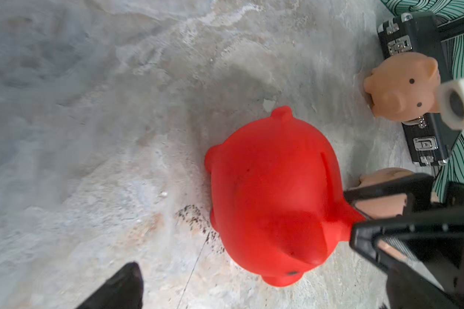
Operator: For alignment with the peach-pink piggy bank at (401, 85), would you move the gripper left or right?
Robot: right
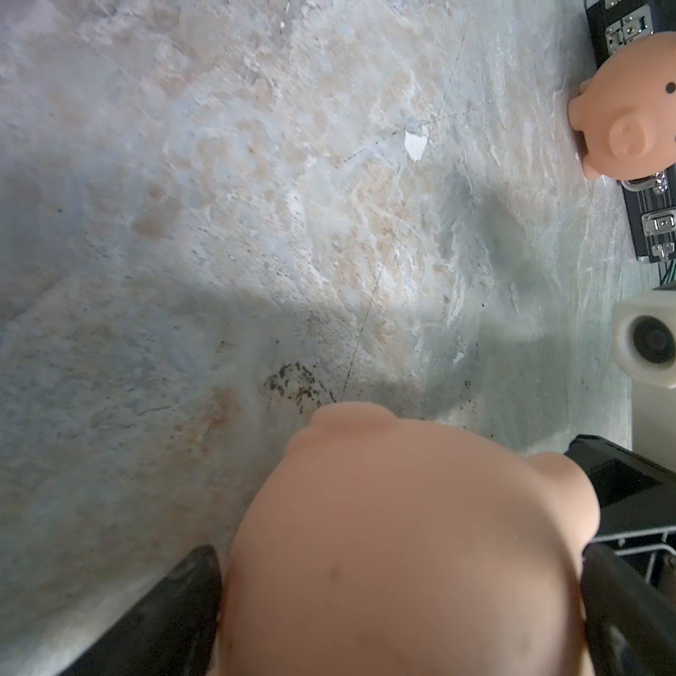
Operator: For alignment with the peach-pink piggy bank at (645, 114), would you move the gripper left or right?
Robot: right
